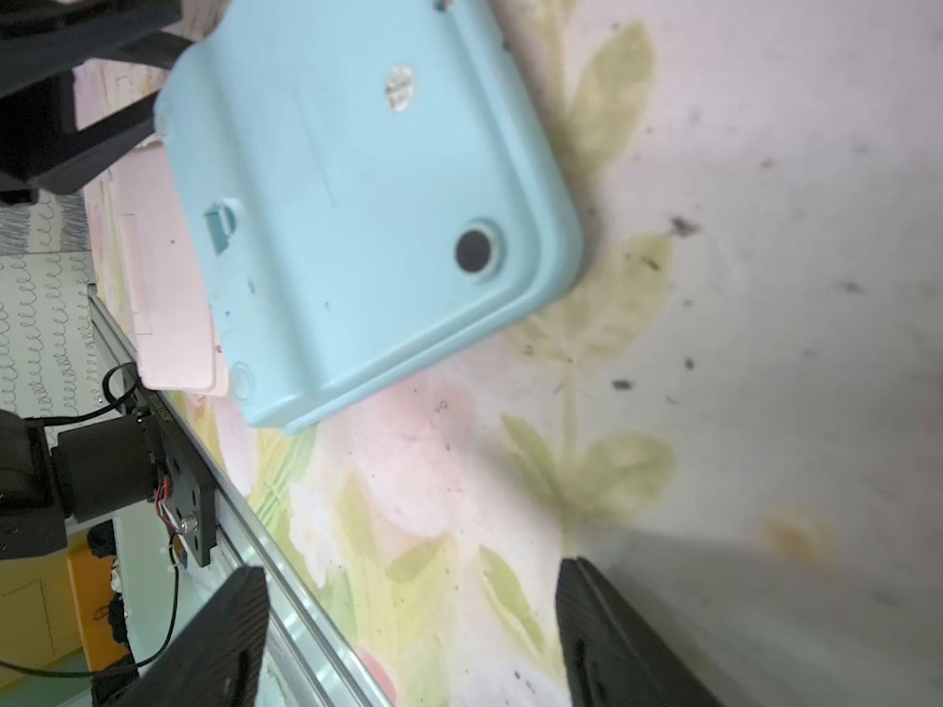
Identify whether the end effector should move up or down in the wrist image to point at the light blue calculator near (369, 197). up
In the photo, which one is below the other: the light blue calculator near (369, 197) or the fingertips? the fingertips
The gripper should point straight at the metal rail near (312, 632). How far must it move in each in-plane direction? left by 4.6 cm / down by 13.0 cm
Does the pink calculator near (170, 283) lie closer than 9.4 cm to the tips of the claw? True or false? false
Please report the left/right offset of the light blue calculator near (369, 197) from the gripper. left by 1.0 cm
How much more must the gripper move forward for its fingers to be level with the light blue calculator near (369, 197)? approx. 4.3 cm
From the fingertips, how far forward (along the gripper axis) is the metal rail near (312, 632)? approx. 7.0 cm
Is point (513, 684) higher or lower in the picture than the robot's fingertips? lower
